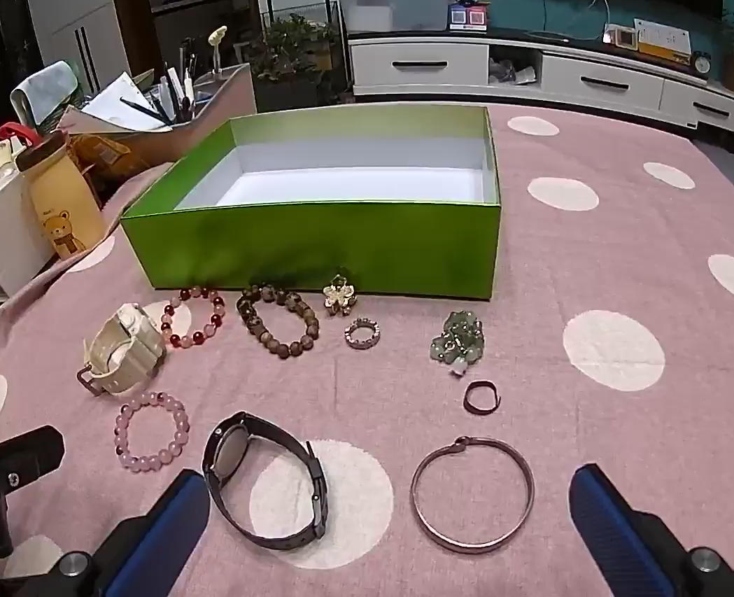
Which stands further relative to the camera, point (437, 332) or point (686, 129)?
point (686, 129)

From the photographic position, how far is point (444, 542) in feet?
0.559

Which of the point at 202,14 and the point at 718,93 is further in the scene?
the point at 202,14

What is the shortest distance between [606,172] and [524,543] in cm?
42.2

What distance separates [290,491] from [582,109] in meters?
2.097

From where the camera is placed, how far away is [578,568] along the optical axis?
0.152 meters

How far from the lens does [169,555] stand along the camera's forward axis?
0.077 metres

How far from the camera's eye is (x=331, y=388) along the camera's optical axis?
0.248 meters

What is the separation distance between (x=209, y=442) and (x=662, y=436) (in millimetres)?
247

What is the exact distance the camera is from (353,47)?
1695 millimetres

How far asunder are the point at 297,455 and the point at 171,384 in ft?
0.362

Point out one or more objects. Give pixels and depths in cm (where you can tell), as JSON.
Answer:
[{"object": "black watch", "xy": [269, 488], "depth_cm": 20.3}, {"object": "metal bangle", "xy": [471, 502]}, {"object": "open green box", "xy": [314, 243], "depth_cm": 28.1}, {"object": "pink bead bracelet", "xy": [153, 432]}]

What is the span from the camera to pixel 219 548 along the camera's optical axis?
7.05 inches

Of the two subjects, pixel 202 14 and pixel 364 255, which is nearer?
pixel 364 255

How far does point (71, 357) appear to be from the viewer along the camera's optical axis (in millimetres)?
293

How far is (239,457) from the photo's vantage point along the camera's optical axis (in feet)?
0.696

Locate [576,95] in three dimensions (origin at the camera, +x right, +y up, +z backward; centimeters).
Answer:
(92.9, 95.9, -165.3)

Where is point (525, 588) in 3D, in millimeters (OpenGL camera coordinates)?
(70, -127, -150)
